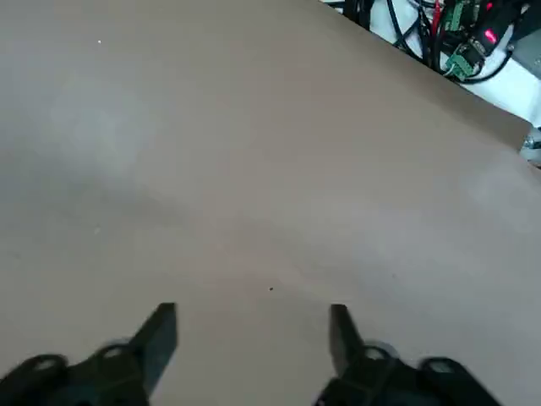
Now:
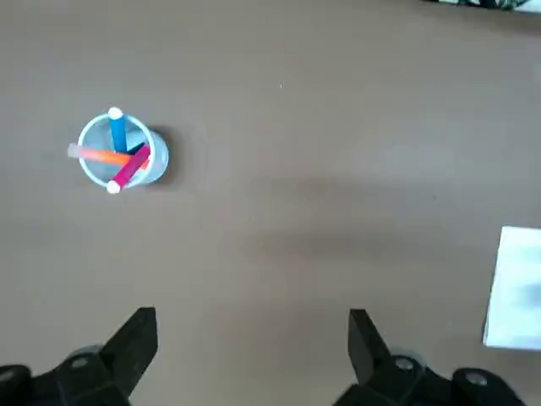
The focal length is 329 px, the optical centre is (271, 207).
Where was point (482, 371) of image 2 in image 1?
on the gripper
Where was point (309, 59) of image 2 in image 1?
[157, 25]
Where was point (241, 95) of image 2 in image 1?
[32, 29]
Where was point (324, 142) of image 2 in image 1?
[133, 148]
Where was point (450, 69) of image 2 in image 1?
[354, 123]
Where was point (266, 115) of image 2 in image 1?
[61, 74]
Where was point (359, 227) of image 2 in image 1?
[141, 293]
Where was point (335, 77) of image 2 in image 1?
[185, 64]
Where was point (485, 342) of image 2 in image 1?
out of view
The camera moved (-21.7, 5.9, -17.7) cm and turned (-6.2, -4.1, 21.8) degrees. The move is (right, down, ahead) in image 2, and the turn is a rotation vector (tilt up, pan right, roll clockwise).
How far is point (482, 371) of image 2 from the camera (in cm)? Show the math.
Match in image 1: it moves with the camera, so can't triangulate
Estimated depth: about 8.9 cm
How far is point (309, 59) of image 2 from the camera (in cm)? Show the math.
Match in image 1: (157, 25)
Lens distortion: small
With the camera's turn undone = (157, 25) rotated by (6.2, 4.1, -21.8) degrees = (109, 37)
Shift in x = 109 - 309 = -200 px
Pixels from centre = 109 - 271 = -162 px
Depth = (focal length * move right - pixels from centre * move ahead) / shift = (329 * (-21.7) - (-162) * (-17.7)) / (-200) = (-7139.3 - 2867.4) / (-200) = -10006.7 / (-200) = 50.0 cm
